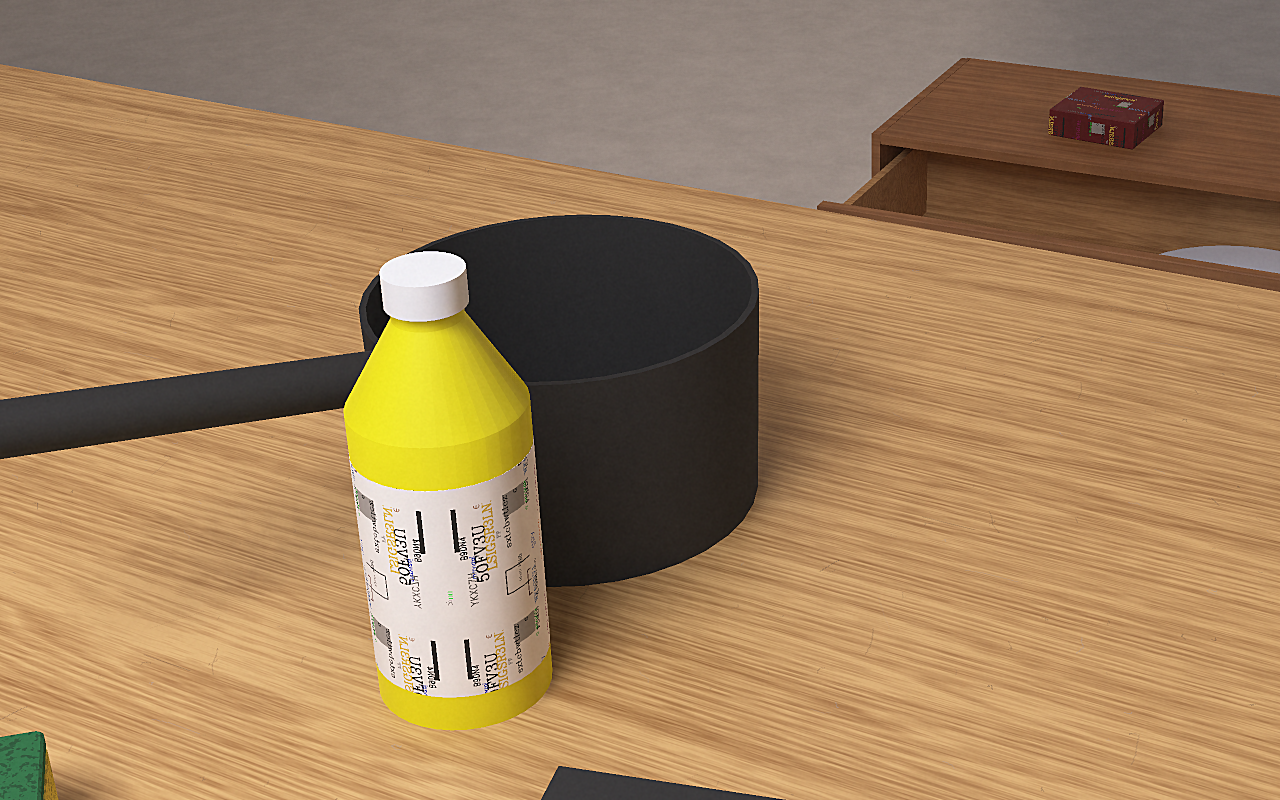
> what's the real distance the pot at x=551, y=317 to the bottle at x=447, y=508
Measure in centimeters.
About 26.2 cm, straight-line.
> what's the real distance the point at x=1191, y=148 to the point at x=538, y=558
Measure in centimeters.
About 130.7 cm, straight-line.
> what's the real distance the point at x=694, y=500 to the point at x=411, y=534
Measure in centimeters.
About 16.1 cm, straight-line.
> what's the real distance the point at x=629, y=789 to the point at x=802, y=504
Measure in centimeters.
About 28.9 cm, straight-line.
